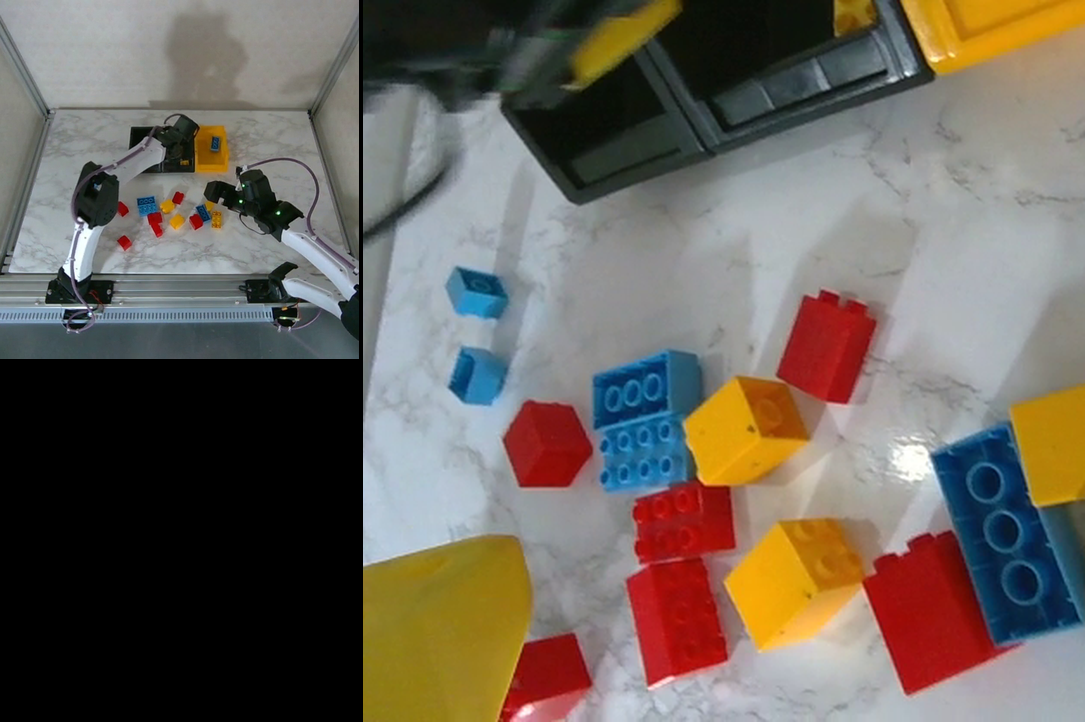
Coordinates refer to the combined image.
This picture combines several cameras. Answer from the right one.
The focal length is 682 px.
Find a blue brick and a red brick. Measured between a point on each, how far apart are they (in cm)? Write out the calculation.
Blue brick: pixel (1001, 538), depth ≈ 21.9 cm
Red brick: pixel (930, 615), depth ≈ 21.5 cm
Gap across the image ≈ 3.3 cm
Depth gap = 21.9 - 21.5 = 0.4 cm
Distance = √(gap across the image² + depth gap²) = √(3.3² + 0.4²) = 3.3 cm
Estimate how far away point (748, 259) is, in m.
0.343
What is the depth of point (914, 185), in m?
0.289
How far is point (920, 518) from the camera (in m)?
0.259
